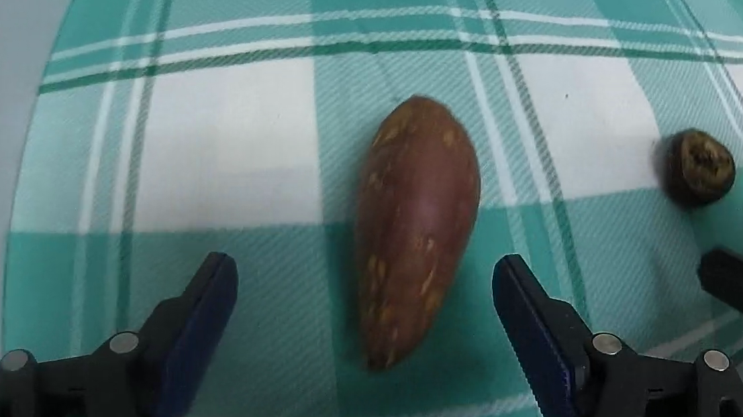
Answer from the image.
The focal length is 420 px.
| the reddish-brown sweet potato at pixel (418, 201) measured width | 0.03 m |
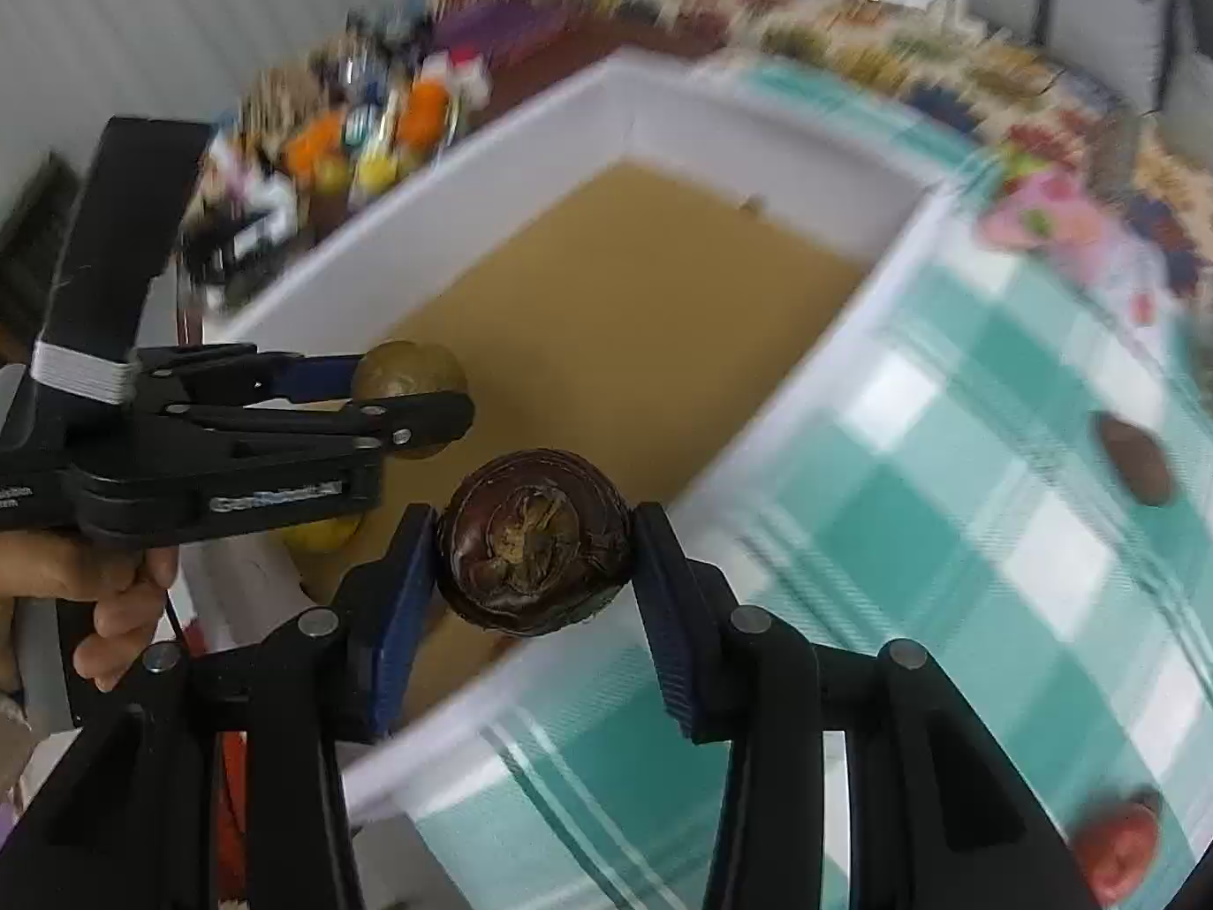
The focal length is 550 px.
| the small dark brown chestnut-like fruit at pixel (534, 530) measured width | 0.04 m |
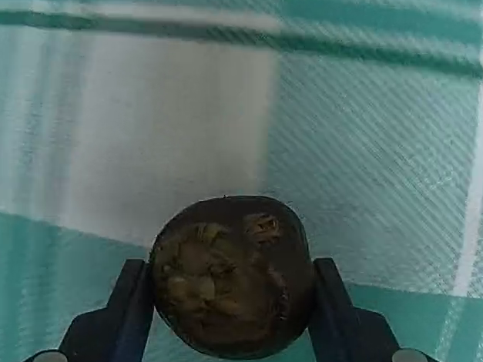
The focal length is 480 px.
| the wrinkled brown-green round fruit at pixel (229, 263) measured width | 0.04 m |
